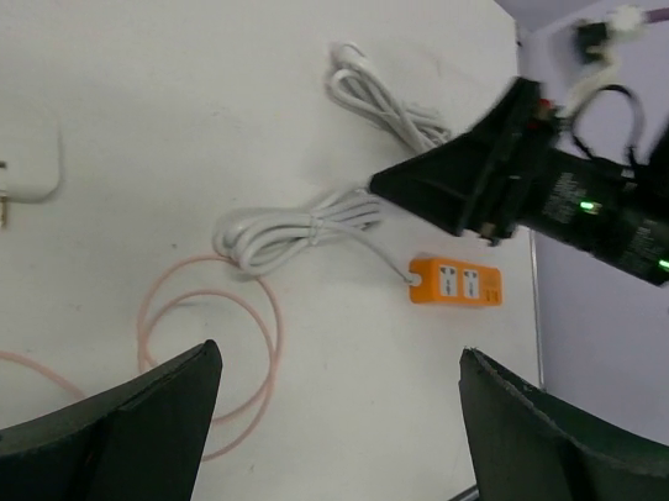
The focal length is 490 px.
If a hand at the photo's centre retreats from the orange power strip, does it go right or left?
left
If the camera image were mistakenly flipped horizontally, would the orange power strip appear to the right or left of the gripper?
left
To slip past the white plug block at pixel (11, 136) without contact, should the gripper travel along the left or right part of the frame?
right
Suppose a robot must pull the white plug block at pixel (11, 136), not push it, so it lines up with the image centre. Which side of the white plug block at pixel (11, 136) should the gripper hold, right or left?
right
